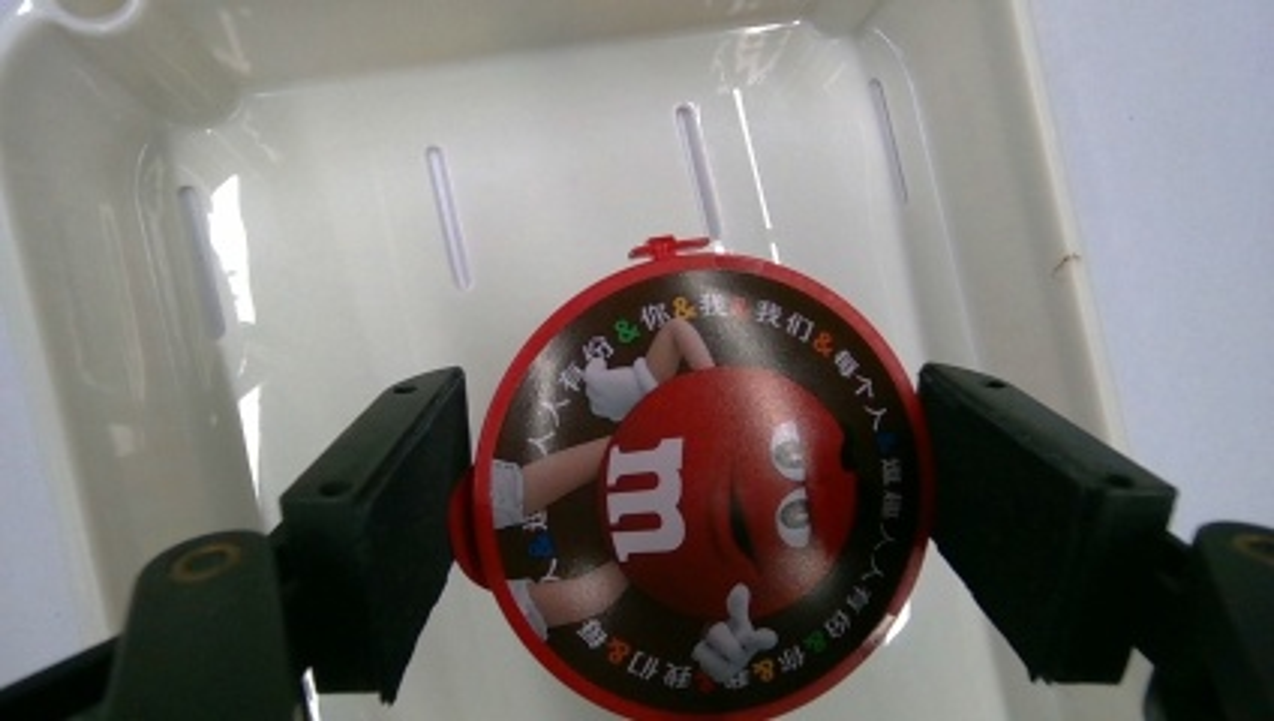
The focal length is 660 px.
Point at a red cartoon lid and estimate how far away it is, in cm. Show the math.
Location: (692, 512)
Edges: (499, 388), (904, 591)
Size in the image = √((904 - 499)² + (591 - 388)²) = 453 px
Actual size ≈ 5.4 cm
Depth = focal length × actual size / size in the image = 660 × 5.4 / 453 = 7.9 cm
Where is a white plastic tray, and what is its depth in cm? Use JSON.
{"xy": [326, 184], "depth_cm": 15.4}
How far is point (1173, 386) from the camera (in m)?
0.20
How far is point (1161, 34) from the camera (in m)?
0.20
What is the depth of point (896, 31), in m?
0.17
